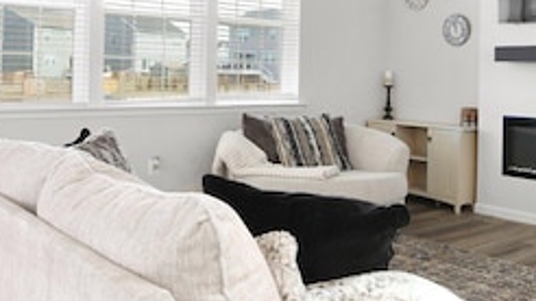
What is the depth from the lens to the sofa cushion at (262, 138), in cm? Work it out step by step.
Edge pixels: (257, 114), (268, 162)
True span parallel to the image plane ≈ 36.6 cm
Span in pixels = √((268 − 257)² + (162 − 114)²) = 49 px
Focal length ≈ 650 px
Distance = focal length × true span ÷ span in pixels = 650 × 36.6 ÷ 49 = 485.5 cm
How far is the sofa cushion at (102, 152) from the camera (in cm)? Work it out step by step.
Edge pixels: (66, 143), (130, 171)
True span parallel to the image plane ≈ 29.6 cm
Span in pixels = √((130 − 66)² + (171 − 143)²) = 70 px
Distance = focal length × true span ÷ span in pixels = 650 × 29.6 ÷ 70 = 274.9 cm
